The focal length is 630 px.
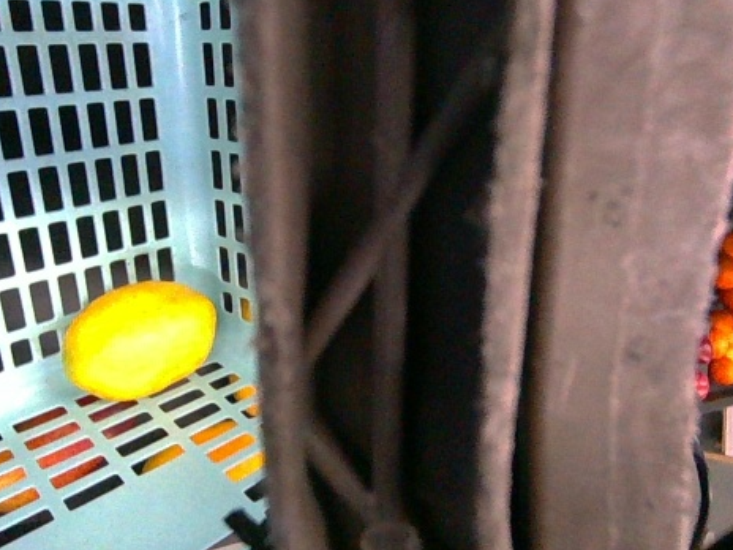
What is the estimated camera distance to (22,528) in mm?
255

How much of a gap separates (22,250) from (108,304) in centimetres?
4.7

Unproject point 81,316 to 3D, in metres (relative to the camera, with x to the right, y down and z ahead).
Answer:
(-0.144, 0.021, 0.317)

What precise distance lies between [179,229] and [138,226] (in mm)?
24

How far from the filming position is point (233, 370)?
346 millimetres

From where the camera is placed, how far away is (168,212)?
13.66 inches

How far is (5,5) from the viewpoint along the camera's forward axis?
0.855 feet

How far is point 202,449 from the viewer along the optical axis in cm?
29.5

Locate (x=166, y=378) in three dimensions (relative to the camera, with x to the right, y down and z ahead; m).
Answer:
(-0.103, 0.053, 0.326)

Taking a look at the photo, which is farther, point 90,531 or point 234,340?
point 234,340

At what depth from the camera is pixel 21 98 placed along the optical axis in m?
0.277

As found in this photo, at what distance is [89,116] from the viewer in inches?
11.85

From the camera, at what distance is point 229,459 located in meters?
0.290

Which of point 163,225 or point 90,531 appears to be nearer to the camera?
point 90,531

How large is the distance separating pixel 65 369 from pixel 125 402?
0.034 m

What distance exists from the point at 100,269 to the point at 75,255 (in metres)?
0.016

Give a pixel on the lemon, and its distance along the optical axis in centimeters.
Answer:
(141, 339), 31.4 centimeters
